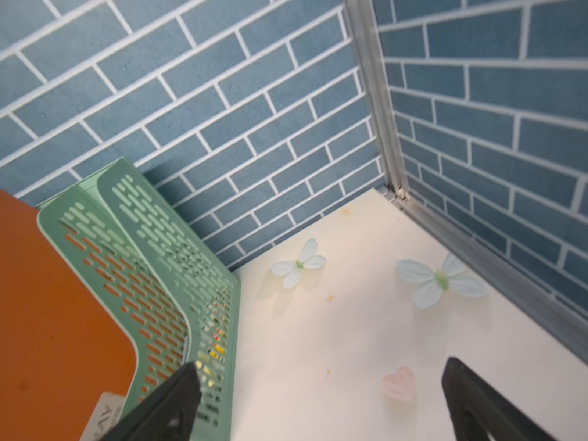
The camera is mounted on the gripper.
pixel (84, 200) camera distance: 14 in
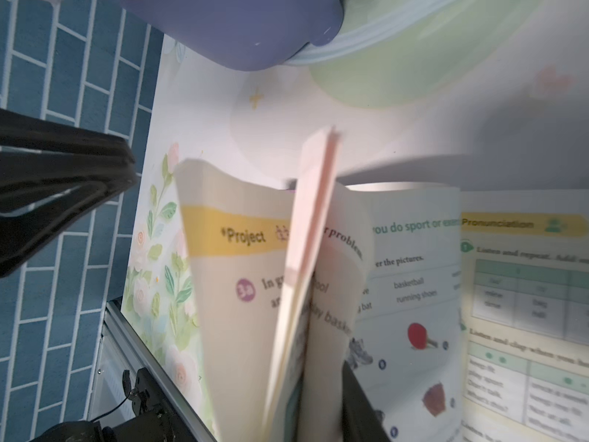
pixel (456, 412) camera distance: 5 in
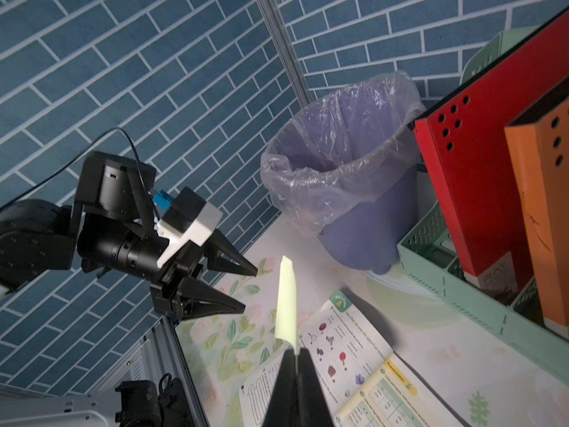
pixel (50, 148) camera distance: 19 in
